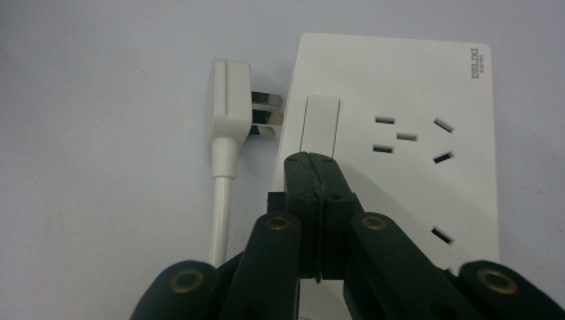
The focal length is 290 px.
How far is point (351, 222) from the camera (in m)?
0.072
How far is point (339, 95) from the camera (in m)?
0.124
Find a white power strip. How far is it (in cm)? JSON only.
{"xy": [389, 103], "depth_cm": 12.0}
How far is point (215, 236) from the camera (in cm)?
11.3
